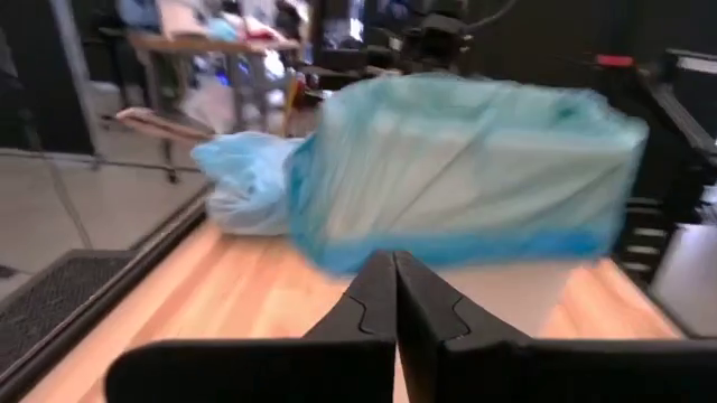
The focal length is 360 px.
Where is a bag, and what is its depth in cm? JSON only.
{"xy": [240, 158], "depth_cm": 60.7}
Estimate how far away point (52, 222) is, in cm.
206.7
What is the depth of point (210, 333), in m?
0.415
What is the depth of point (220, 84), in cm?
256.7
